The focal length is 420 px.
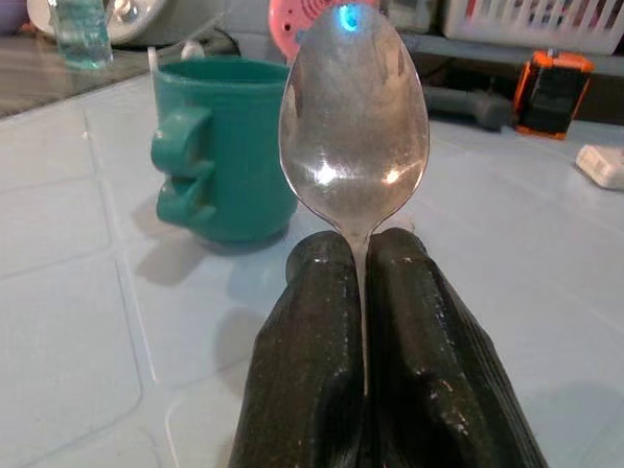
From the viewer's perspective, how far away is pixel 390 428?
0.065 metres

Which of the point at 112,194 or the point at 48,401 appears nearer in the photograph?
the point at 48,401

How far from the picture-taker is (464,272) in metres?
0.219

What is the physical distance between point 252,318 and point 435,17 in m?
0.503

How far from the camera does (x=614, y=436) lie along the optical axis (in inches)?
5.78

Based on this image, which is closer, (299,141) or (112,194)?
(299,141)

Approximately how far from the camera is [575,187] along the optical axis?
328 mm

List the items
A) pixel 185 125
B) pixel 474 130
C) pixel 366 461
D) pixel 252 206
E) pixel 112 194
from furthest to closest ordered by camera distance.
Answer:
1. pixel 474 130
2. pixel 112 194
3. pixel 252 206
4. pixel 185 125
5. pixel 366 461

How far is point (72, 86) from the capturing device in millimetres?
450

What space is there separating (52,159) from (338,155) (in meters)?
0.261

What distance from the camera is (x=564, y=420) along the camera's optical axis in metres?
0.150

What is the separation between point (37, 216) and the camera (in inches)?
9.08

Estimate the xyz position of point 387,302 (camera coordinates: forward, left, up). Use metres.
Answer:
(0.069, -0.012, -0.011)

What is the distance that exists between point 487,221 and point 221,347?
0.186 m

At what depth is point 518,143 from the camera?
402mm

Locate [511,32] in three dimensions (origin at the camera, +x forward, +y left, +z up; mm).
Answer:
(496, -239, 241)

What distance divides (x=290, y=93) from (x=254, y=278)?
0.102m

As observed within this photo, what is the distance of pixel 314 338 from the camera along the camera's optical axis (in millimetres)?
61

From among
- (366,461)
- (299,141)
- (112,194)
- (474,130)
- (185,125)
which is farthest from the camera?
(474,130)

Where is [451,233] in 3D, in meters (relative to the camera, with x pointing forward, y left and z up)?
(0.251, -0.083, 0.000)

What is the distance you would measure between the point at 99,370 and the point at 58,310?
4.0 cm

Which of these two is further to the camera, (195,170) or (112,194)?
(112,194)

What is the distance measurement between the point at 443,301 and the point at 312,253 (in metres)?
0.028
